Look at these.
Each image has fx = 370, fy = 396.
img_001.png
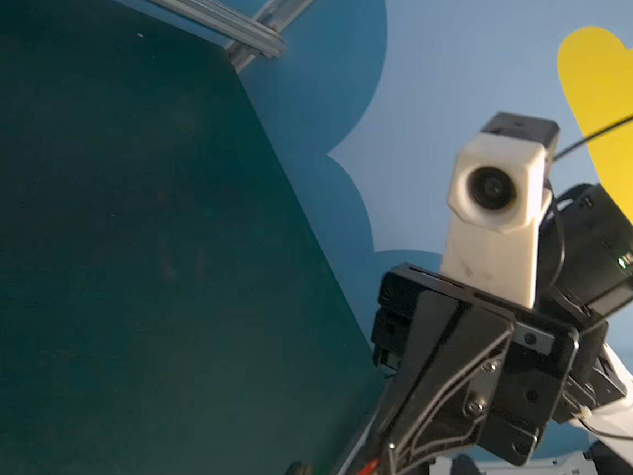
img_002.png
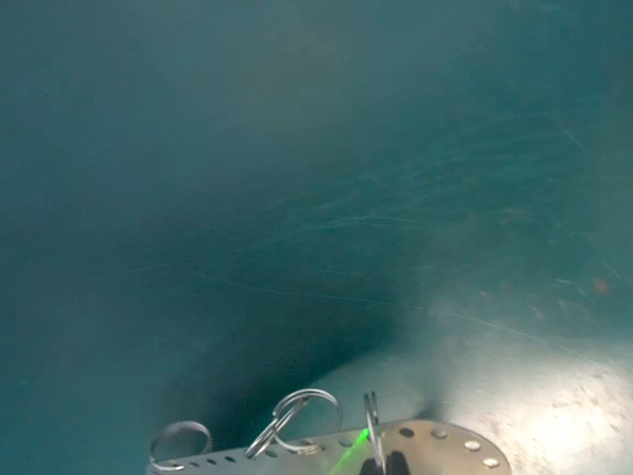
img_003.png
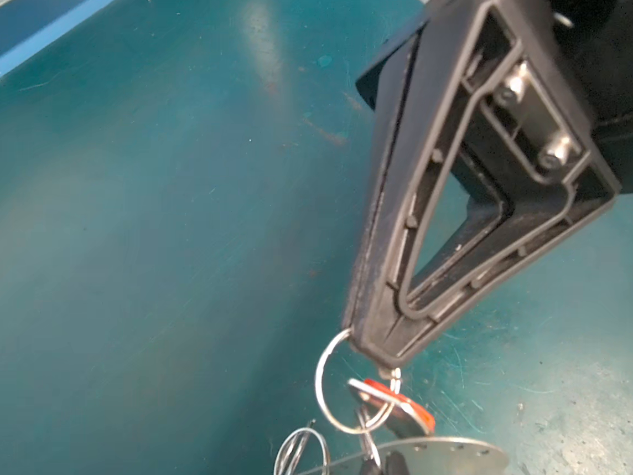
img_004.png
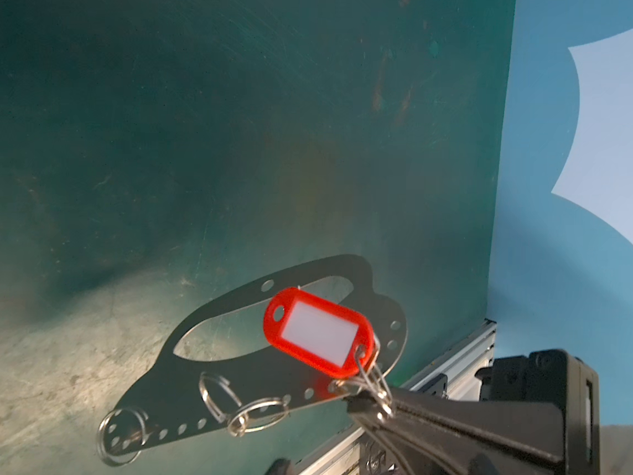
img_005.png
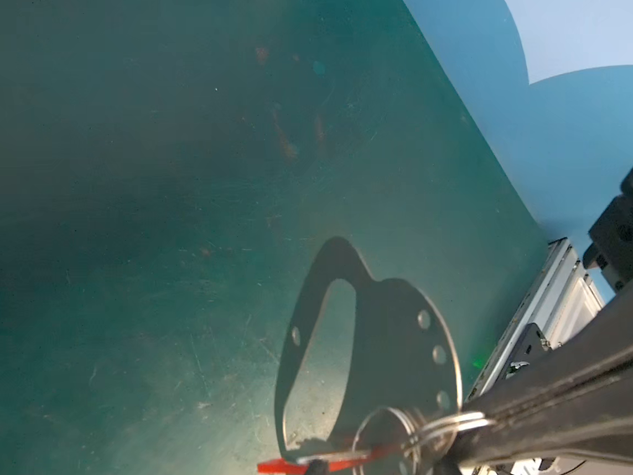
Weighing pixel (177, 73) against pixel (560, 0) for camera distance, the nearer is pixel (177, 73).
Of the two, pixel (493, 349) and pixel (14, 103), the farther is pixel (493, 349).
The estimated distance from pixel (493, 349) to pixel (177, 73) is 45.0 cm.
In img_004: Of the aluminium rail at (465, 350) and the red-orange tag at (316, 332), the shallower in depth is the red-orange tag.
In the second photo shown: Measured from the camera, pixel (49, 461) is 19.7 cm away.
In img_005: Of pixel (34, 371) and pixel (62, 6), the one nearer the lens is pixel (34, 371).
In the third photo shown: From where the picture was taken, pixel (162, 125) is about 39.4 cm away.
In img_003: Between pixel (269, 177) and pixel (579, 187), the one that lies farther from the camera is pixel (269, 177).
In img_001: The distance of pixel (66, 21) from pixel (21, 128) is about 17.7 cm.
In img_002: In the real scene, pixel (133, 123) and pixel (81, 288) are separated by 7.6 cm, point to point.
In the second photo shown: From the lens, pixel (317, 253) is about 17.5 cm away.
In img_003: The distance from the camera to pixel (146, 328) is 27.3 cm.
